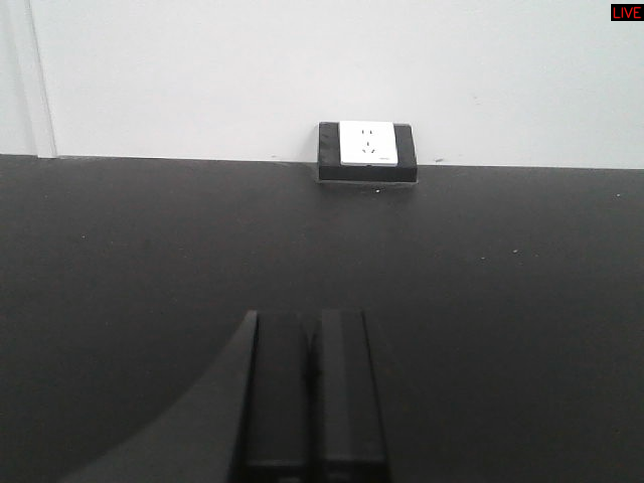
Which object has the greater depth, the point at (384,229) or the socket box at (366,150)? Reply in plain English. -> Seen from the camera, of the point at (384,229) and the socket box at (366,150) the further one is the socket box at (366,150).
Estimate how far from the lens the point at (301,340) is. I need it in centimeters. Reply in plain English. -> The distance between the camera and the point at (301,340) comes out to 10.5 cm.
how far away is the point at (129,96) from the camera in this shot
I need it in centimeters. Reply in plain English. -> The depth at the point at (129,96) is 76.6 cm.
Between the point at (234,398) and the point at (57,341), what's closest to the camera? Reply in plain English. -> Of the point at (234,398) and the point at (57,341), the lower depth value goes to the point at (234,398).
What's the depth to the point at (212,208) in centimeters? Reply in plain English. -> In camera coordinates, the point at (212,208) has a depth of 62.8 cm.
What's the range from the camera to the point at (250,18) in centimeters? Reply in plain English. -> The point at (250,18) appears at a camera distance of 72.4 cm.
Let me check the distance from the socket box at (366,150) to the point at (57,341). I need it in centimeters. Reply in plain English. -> As the crow flies, the socket box at (366,150) to the point at (57,341) is 49.5 cm.
